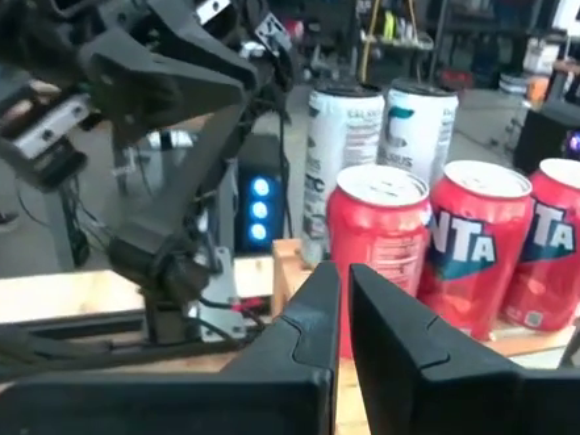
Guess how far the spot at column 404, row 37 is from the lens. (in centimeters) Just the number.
369.1

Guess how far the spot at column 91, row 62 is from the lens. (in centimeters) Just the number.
21.5

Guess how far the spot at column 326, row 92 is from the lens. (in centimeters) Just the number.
30.6

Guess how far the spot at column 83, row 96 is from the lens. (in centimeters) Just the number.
22.9

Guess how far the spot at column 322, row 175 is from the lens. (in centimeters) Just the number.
32.9

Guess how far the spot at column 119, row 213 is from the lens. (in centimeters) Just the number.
220.0

